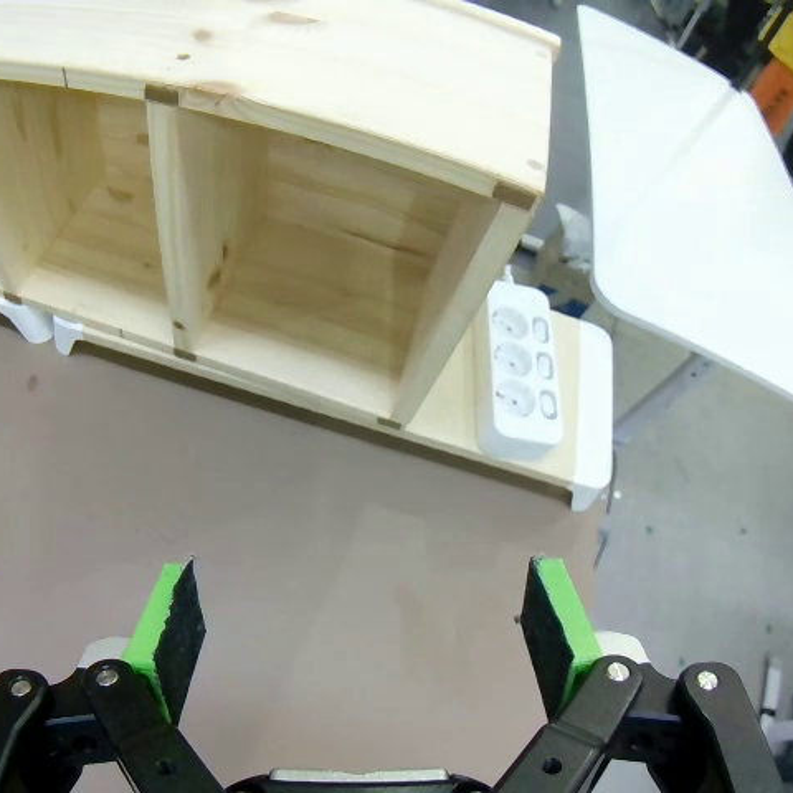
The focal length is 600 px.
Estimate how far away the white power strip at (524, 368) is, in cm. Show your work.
Real size ≈ 7.8 cm
Edges: (476, 372), (557, 367)
Size in pixels = sqrt((557 - 476)^2 + (372 - 367)^2) = 81 px
Distance = focal length * real size / size in pixels = 600 * 7.8 / 81 = 57.8 cm
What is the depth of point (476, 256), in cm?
32.4
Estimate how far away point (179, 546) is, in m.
0.50
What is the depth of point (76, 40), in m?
0.28
